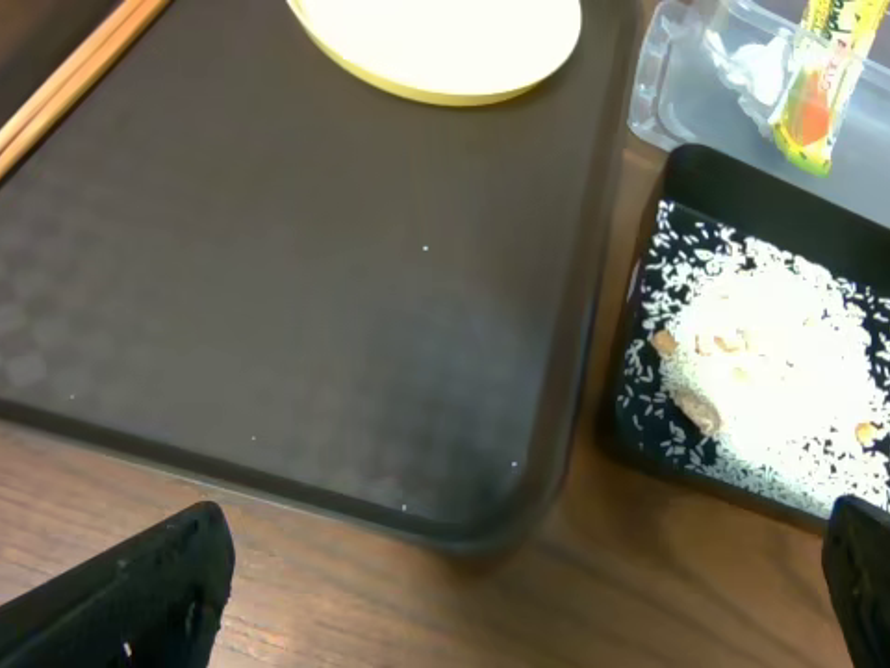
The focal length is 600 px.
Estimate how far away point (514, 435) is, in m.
0.28
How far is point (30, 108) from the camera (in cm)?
27.9
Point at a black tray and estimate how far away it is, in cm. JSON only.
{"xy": [264, 288], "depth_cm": 27.8}
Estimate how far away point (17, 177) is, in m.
0.27
